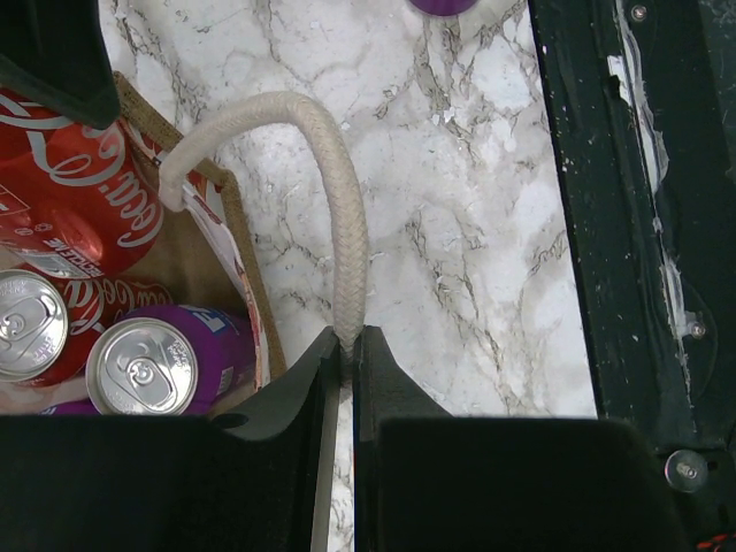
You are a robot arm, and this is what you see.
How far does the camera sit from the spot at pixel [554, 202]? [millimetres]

Approximately 333 millimetres.

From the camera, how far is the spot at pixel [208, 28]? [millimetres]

Approximately 340 millimetres.

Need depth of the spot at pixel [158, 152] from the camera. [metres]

Approximately 0.221 metres.

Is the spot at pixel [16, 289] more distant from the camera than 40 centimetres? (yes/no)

No.

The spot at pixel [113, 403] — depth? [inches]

Approximately 8.4 inches.

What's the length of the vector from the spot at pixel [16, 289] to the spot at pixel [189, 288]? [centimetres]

Approximately 12.0 centimetres.

